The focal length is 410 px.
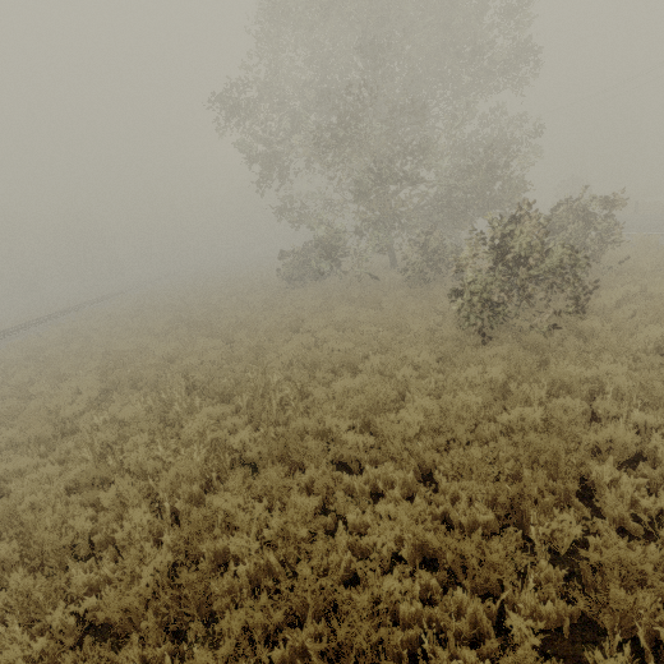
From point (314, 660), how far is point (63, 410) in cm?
913

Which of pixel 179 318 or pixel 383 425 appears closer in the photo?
pixel 383 425

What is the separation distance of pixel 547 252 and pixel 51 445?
12.6 meters

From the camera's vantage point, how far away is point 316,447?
20.8ft

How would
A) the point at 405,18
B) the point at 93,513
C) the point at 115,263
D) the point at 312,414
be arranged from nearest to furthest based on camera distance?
the point at 93,513
the point at 312,414
the point at 405,18
the point at 115,263

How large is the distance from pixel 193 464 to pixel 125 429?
2.42 metres

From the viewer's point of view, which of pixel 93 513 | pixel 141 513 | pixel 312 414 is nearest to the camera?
pixel 141 513

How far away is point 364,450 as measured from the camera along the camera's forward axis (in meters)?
6.68

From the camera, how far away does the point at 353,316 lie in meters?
15.2

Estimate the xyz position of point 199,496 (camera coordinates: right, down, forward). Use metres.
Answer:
(-2.07, 2.57, 6.11)

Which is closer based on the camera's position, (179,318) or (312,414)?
(312,414)

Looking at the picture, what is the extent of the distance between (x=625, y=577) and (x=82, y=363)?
56.8 feet

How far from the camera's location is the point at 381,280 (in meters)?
21.4

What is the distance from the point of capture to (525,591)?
12.8 feet

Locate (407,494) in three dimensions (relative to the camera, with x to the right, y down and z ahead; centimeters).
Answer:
(106, 231, 570)

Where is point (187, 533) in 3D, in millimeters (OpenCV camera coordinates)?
(-1977, 2745, 5280)

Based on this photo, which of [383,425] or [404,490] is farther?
[383,425]

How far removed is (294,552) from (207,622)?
1.16 metres

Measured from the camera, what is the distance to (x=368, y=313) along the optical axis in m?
14.8

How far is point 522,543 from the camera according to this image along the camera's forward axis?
181 inches

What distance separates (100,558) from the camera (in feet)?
17.5

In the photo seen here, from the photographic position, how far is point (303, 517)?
4.75 metres
